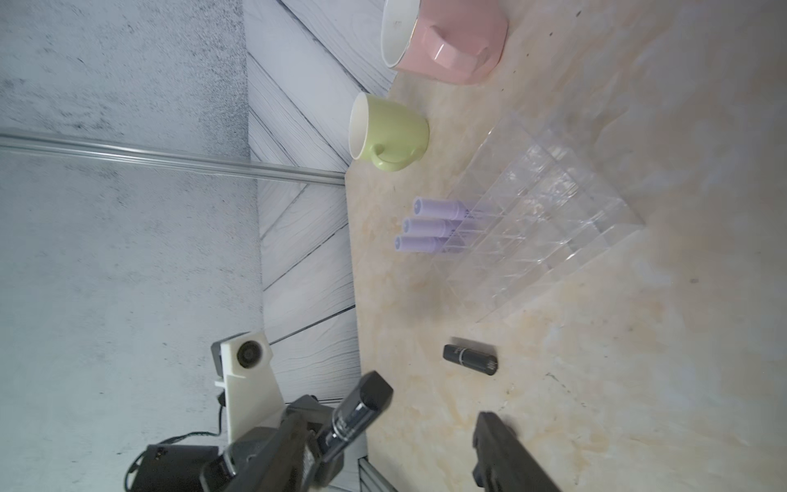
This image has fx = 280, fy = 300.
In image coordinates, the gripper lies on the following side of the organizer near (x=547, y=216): left.
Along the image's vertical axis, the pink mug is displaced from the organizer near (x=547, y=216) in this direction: up.
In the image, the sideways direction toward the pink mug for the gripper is right.
